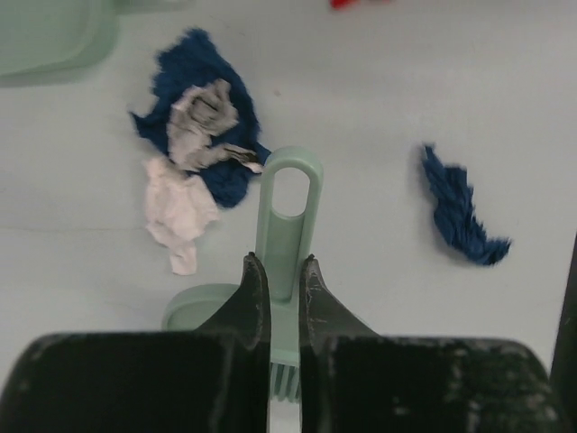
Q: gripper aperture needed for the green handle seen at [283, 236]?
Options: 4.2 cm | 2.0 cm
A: 2.0 cm
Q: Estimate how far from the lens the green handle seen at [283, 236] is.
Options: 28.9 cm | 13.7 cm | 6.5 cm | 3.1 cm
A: 13.7 cm
